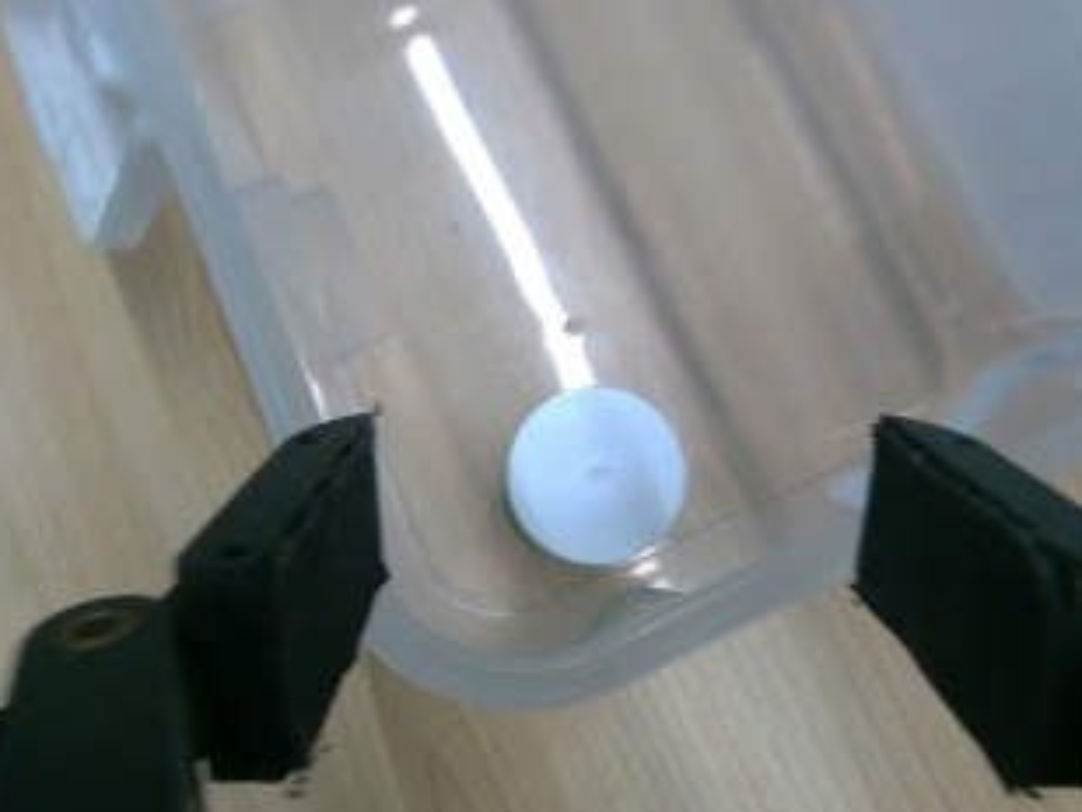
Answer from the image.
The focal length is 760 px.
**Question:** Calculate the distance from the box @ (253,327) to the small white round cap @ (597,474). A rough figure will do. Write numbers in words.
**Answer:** Ten centimetres

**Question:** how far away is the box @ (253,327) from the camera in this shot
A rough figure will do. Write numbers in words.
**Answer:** Thirteen centimetres

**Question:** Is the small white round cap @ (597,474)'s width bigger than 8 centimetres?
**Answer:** No

